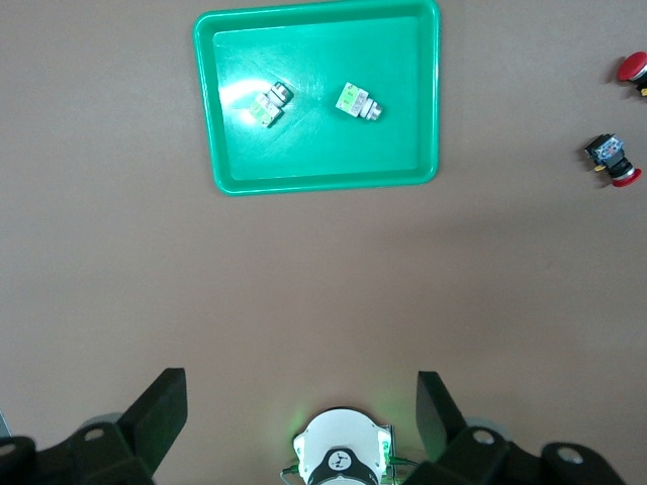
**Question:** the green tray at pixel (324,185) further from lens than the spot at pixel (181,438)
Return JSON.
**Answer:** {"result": false}

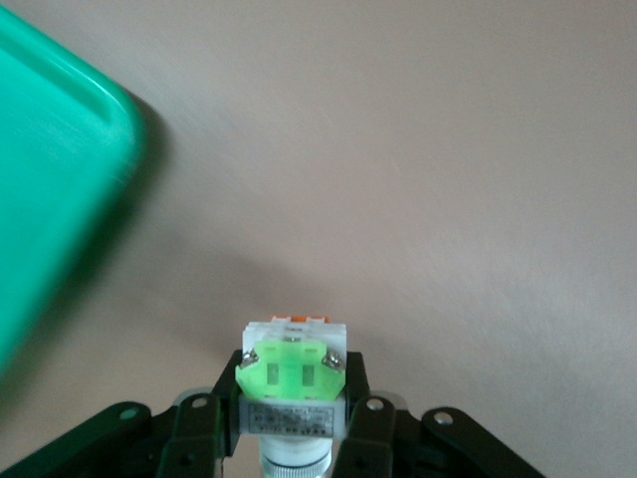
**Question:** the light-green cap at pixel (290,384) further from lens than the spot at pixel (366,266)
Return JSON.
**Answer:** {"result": false}

